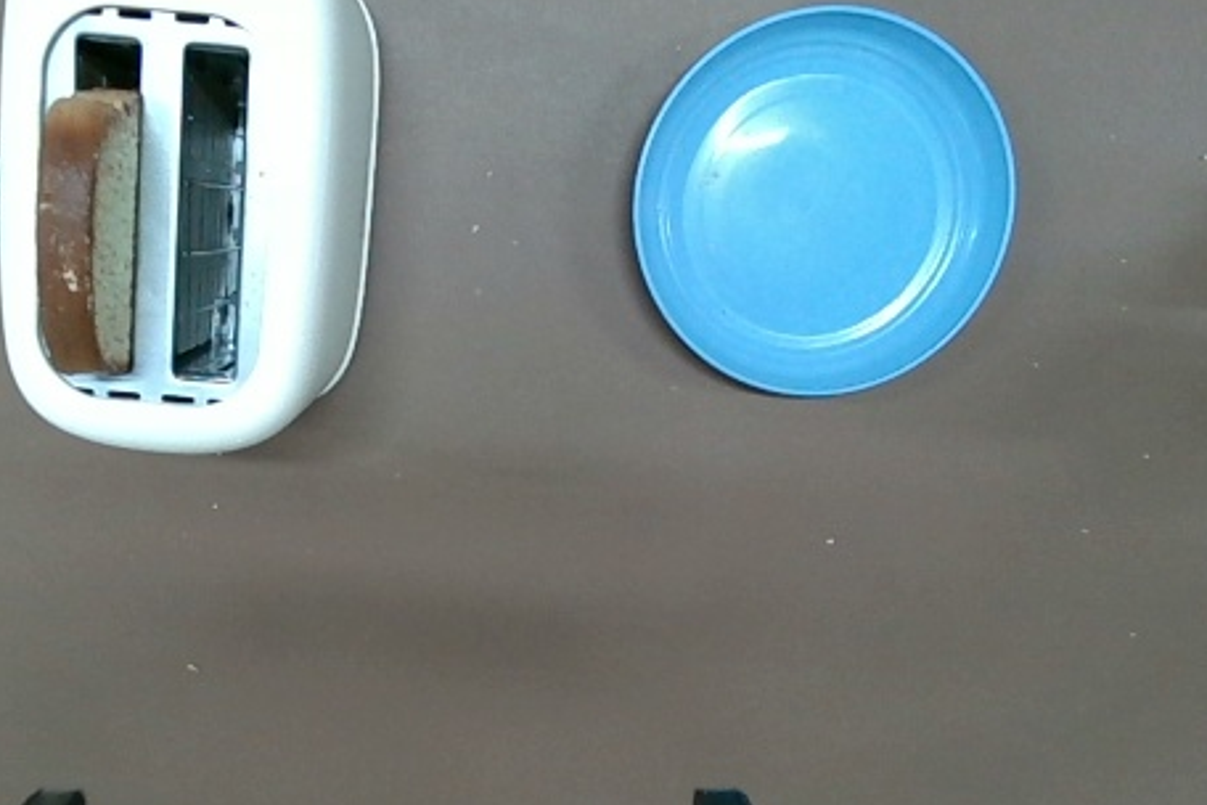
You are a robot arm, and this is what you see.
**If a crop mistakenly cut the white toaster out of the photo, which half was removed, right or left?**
left

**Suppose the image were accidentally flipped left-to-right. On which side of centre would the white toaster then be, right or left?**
right

